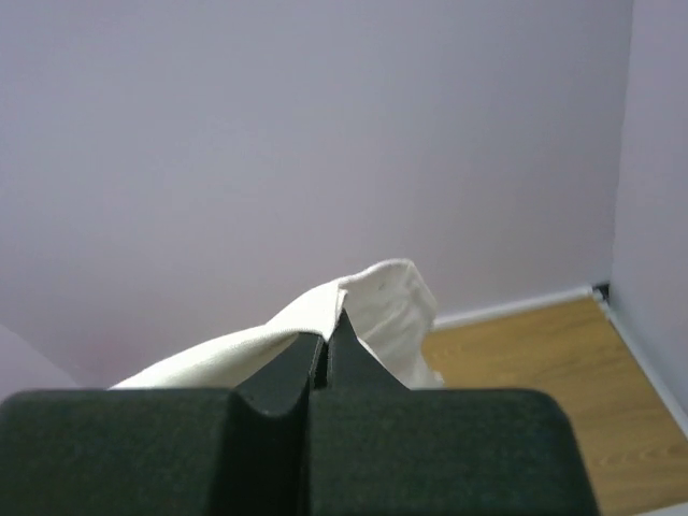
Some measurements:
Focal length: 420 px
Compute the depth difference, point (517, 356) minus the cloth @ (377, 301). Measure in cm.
54.6

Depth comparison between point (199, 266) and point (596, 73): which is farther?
point (199, 266)

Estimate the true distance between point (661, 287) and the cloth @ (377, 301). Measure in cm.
62.1

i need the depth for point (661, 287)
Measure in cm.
61.6

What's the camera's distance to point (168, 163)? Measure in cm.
64.0

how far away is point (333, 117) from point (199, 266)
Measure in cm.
37.2

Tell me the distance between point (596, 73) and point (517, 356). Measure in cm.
45.6

